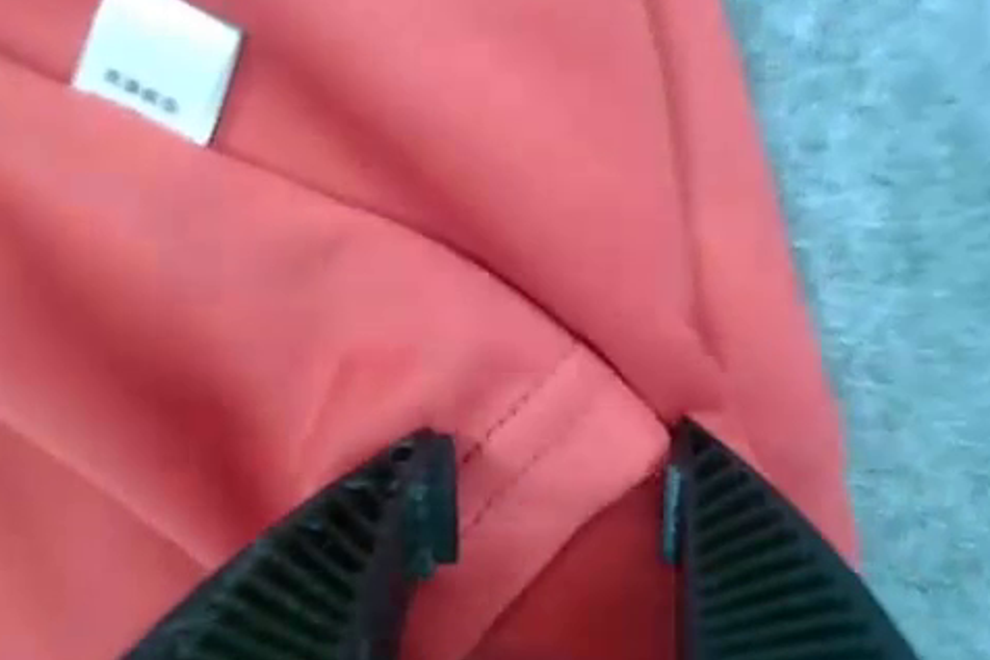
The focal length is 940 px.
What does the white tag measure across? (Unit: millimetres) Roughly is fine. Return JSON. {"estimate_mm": 19}
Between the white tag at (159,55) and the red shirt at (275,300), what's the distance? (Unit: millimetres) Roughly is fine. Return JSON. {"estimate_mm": 35}
